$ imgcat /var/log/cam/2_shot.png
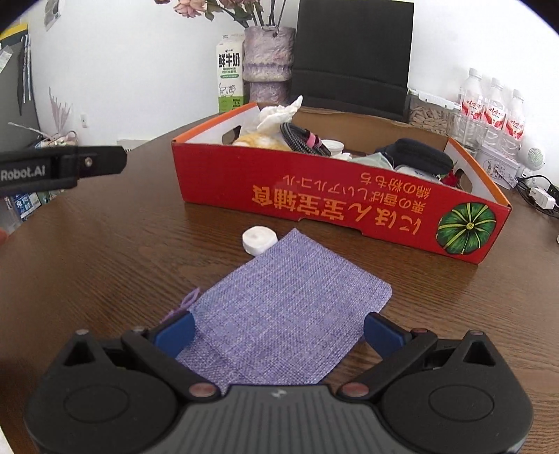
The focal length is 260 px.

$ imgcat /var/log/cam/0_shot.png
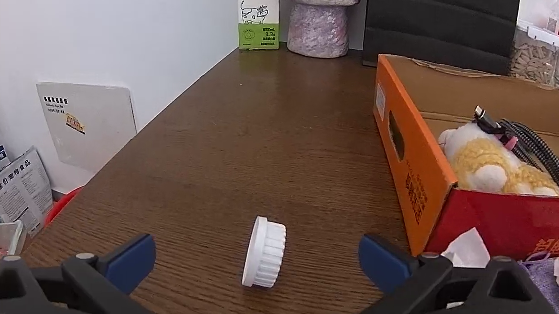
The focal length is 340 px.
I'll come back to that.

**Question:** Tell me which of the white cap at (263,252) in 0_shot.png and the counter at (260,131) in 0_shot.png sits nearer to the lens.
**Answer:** The white cap.

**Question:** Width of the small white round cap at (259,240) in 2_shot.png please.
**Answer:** 29 mm.

